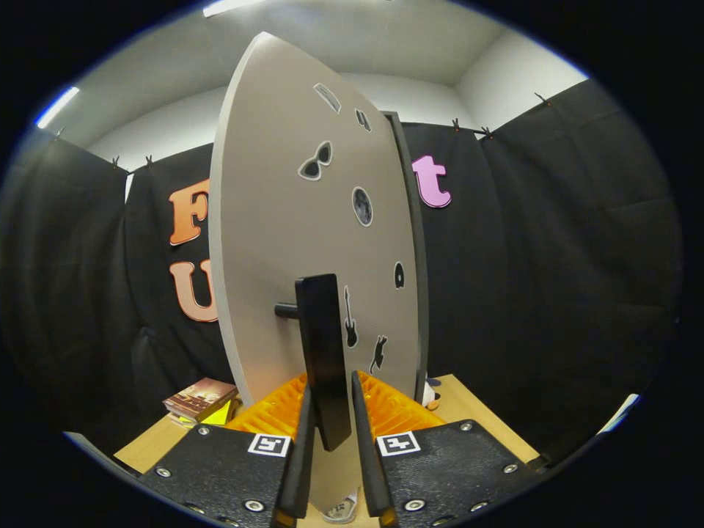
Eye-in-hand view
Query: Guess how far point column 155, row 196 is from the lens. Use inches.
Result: Roughly 32.7 in.
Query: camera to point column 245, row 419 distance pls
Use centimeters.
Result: Roughly 7.9 cm.
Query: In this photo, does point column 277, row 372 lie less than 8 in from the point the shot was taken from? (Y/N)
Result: Y.
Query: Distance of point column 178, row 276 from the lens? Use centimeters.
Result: Roughly 82.7 cm.
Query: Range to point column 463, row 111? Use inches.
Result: Roughly 52.4 in.
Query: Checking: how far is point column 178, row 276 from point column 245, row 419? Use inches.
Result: Roughly 40.0 in.
